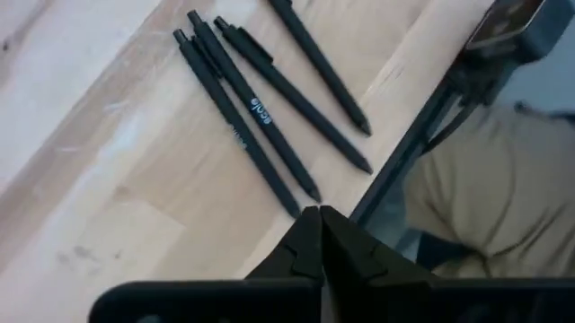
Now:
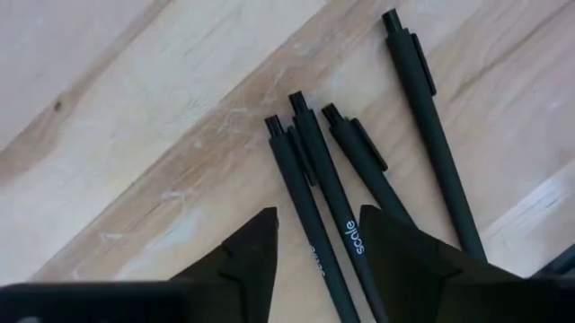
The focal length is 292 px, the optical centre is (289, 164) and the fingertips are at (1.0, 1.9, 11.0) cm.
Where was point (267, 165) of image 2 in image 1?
[184, 71]
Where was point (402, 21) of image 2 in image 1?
out of view
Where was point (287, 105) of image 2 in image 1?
[187, 22]
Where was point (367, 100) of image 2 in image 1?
[246, 14]
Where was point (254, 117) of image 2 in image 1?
[166, 37]
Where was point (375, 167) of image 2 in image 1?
[265, 60]
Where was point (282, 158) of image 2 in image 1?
[192, 60]
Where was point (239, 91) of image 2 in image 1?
[150, 19]
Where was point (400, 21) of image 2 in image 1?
out of view
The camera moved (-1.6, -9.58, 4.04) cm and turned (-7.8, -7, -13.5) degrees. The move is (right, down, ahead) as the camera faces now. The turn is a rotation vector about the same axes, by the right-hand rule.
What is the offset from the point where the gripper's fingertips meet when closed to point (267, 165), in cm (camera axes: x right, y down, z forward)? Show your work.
Match in image 1: (184, 71)
Lens distortion: small
Without the rotation = (184, 71) rotated by (7.8, 7, 13.5) degrees = (247, 10)
Disparity in y = 10 − 165 = -155 px
Pixels from centre = 10 − 164 = -154 px
Depth = (focal length × move down − pixels from centre × move ahead) / disparity = (292 × (-9.58) − (-154) × 4.04) / (-155) = (-2797.36 − (-622.16)) / (-155) = -2175.2 / (-155) = 14.0 cm
Right of the camera = (x − centre x) × depth / focal length = (267 − 289) × 14.0 / 292 = -1.1 cm
Down from the camera = (y − centre y) × depth / focal length = (165 − 164) × 14.0 / 292 = 0.0 cm
From the fingertips = (right, down, depth) − fingertips = (-1.1, 0.0, 14.0) − (1.0, 1.9, 11.0) = (-2.1, -1.9, 3.0) cm
Would the fingertips close on that exact spot? no
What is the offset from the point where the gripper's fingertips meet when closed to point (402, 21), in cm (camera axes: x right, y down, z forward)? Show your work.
Match in image 1: out of view, so can't triangulate
Estimated depth ≈ 13.1 cm
Right of the camera = (x − centre x) × depth / focal length = (402 − 289) × 13.1 / 292 = 5.1 cm
Down from the camera = (y − centre y) × depth / focal length = (21 − 164) × 13.1 / 292 = -6.4 cm
From the fingertips = (right, down, depth) − fingertips = (5.1, -6.4, 13.1) − (1.0, 1.9, 11.0) = (4.1, -8.3, 2.1) cm
Would the fingertips close on that exact spot? no
